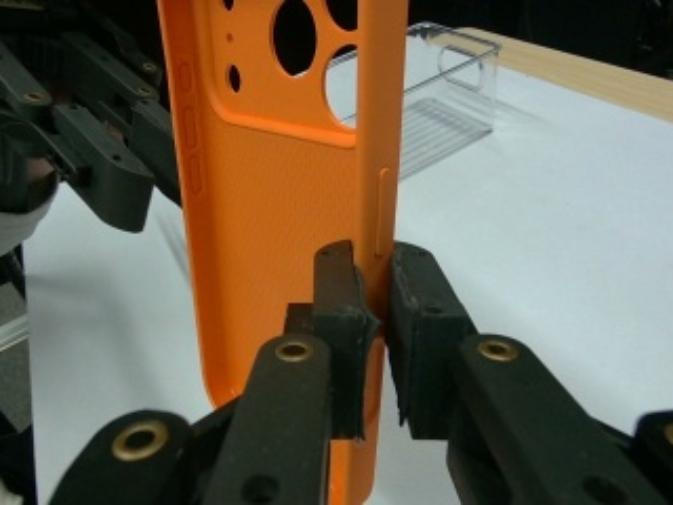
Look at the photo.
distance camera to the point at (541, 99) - 41.7 centimetres.
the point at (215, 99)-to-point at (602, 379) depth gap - 11.5 centimetres.
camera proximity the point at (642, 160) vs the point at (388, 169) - The point at (388, 169).
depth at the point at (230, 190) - 12.1 centimetres.
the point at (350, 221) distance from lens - 9.6 centimetres.
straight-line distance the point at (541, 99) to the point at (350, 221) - 39.3 centimetres.
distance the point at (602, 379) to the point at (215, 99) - 22.2 centimetres.
